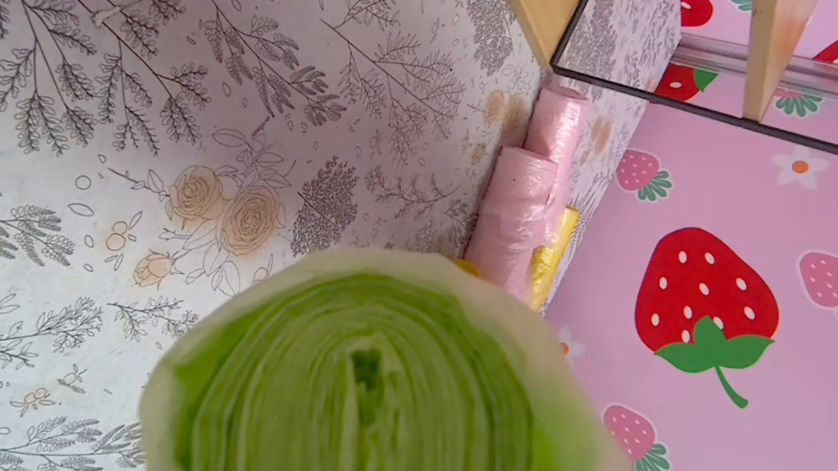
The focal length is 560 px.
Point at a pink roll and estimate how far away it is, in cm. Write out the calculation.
Location: (510, 228)
Edges: (479, 213), (544, 230)
Apparent size = √((544 − 479)² + (230 − 213)²) = 67 px
Actual size ≈ 5.7 cm
Distance = focal length × actual size / apparent size = 560 × 5.7 / 67 = 47.6 cm
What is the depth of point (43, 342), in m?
0.24
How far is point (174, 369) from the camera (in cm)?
8.3
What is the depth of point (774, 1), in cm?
27.4
